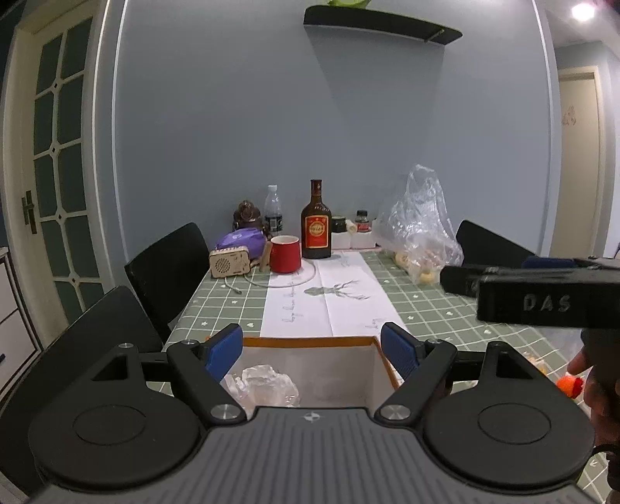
the spot at pixel <527, 172> minus the spot at pixel <324, 288> depth: 34 cm
the spot at pixel <514, 361> observed depth: 7 cm
range offset the spot at pixel <544, 149> behind the spot at pixel <216, 311>: 41 cm
distance from camera to the spot at pixel <158, 260>: 66 cm
measured distance the spot at pixel <514, 361> to the spot at pixel <324, 288>: 67 cm
range to the spot at pixel <181, 132>: 92 cm
